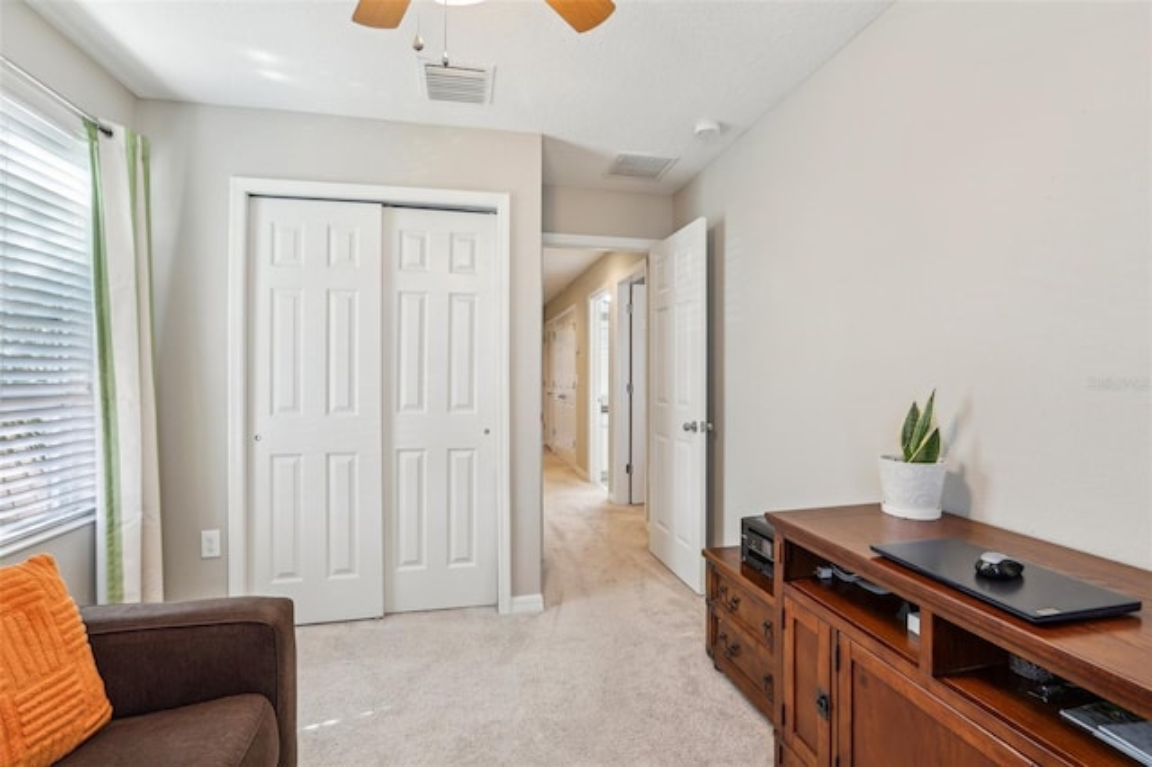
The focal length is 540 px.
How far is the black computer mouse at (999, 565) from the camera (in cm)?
100.3
